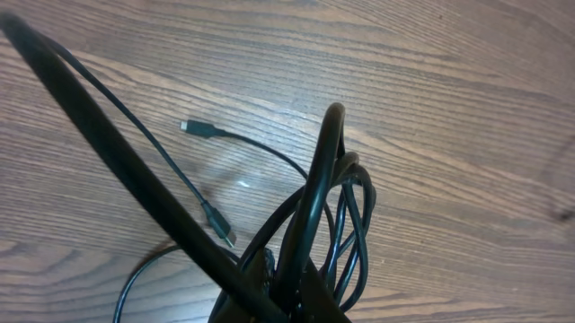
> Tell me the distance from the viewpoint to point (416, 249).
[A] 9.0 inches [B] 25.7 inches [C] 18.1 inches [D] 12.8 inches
D
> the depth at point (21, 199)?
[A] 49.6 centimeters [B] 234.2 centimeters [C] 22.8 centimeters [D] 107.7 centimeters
C
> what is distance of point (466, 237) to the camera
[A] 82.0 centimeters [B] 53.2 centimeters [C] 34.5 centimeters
C
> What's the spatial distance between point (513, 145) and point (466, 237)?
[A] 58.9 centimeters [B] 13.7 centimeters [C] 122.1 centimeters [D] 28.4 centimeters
B
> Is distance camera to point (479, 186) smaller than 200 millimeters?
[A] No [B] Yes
A
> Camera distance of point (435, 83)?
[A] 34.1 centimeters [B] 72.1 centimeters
A
